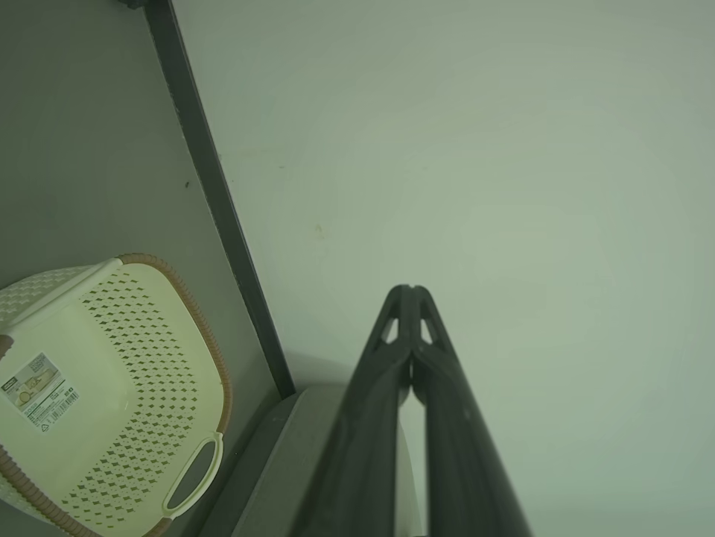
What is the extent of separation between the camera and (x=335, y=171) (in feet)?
2.221

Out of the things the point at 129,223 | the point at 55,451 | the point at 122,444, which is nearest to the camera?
the point at 55,451

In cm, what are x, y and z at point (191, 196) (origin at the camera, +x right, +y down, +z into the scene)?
(-30.5, -13.3, 72.3)

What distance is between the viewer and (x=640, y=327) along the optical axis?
628mm

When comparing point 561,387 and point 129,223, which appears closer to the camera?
point 129,223

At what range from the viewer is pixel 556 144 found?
0.548 metres

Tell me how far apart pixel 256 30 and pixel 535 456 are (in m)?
1.089

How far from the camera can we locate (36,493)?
31.7 centimetres

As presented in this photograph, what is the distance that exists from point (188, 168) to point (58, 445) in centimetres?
47.9

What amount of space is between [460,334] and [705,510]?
2.828 ft

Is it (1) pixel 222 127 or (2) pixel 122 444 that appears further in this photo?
(1) pixel 222 127

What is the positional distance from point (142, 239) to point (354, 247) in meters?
0.356

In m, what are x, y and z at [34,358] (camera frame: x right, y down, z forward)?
(-0.377, 0.106, 0.455)

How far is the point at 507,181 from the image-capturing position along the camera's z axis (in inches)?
23.49

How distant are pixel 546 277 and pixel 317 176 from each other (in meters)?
0.470

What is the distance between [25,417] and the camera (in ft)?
1.448

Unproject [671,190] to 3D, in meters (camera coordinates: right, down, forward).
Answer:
(0.514, -0.130, 0.522)

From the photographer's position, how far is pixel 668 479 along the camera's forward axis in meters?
0.766

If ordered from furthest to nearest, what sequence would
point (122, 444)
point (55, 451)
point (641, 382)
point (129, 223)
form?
point (641, 382) → point (129, 223) → point (122, 444) → point (55, 451)

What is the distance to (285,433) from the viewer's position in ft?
2.544

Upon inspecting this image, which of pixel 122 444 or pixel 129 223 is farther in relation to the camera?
pixel 129 223

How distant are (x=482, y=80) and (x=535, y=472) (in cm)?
93.7

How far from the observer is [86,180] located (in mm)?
536
